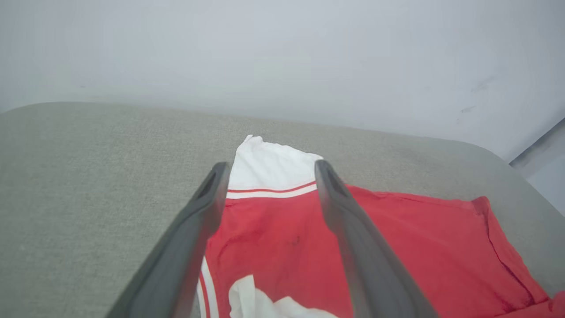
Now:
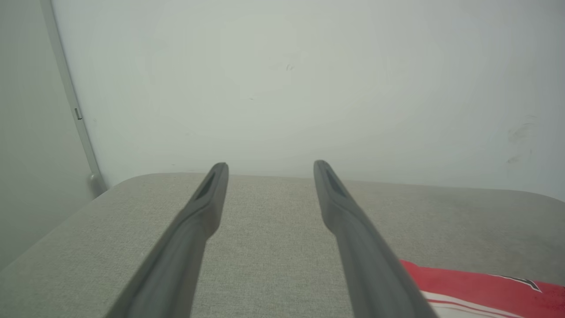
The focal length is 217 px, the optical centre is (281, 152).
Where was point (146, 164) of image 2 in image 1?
[42, 84]
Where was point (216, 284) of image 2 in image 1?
hidden
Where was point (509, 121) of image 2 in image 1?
[480, 72]
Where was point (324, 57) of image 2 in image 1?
out of view
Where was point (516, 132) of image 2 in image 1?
[482, 84]
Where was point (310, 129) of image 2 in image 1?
[271, 53]
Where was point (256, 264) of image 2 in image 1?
hidden
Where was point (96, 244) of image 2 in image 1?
out of view
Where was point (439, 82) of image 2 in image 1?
[431, 13]
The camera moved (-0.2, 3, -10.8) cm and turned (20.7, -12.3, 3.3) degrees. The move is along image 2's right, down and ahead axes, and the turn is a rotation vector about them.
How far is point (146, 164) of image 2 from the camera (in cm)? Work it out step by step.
Same point in image 1: (42, 84)
Lens distortion: too large to triangulate
Depth ≈ 74.5 cm
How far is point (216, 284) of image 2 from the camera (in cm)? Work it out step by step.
Same point in image 1: hidden, so can't triangulate
Depth ≈ 26.0 cm
